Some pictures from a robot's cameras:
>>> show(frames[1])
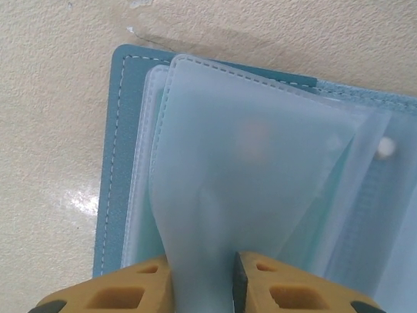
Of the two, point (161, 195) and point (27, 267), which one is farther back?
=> point (27, 267)
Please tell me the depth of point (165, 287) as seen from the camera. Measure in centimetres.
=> 7.1
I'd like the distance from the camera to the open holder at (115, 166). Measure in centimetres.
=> 9.7
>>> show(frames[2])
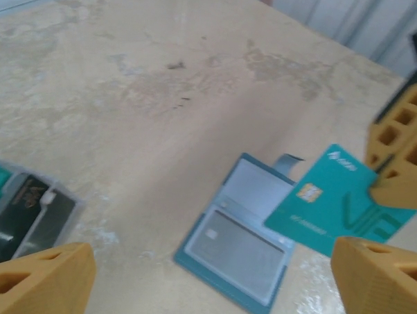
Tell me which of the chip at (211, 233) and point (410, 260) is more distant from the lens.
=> chip at (211, 233)
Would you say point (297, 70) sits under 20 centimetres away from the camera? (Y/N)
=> N
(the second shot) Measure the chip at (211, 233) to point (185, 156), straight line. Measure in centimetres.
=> 10.3
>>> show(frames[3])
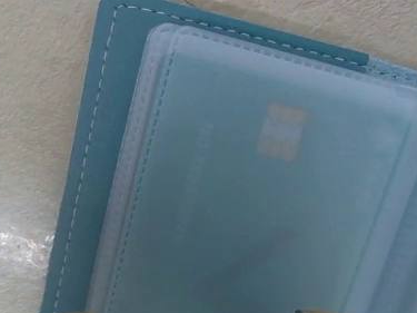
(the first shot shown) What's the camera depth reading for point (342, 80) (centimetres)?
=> 8.7
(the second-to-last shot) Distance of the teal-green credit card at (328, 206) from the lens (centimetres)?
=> 14.1
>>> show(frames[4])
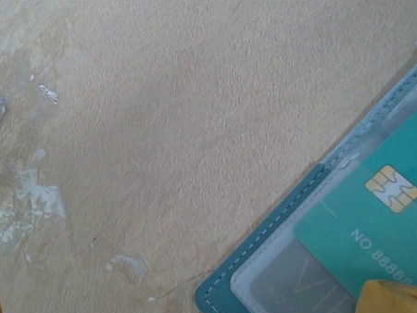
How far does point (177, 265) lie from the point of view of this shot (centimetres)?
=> 11.7
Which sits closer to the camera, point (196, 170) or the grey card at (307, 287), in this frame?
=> grey card at (307, 287)
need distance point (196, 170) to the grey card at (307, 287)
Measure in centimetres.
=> 4.9
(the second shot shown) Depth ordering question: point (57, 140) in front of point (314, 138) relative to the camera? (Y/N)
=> Y
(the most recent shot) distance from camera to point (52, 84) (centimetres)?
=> 14.4
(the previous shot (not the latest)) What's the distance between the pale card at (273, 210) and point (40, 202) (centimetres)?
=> 5.5
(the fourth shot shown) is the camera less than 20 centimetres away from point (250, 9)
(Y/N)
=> Y
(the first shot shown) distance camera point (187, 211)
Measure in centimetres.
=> 8.9
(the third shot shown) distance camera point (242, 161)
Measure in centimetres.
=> 9.7
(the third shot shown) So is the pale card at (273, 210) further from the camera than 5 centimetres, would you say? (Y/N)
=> Y
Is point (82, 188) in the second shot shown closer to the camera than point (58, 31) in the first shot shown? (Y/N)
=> N
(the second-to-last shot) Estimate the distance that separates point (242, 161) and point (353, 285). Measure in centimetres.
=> 4.0
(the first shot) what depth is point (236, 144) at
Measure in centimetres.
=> 8.5
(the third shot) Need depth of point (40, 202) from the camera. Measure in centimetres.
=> 10.3
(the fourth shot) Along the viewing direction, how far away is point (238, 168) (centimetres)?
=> 12.1
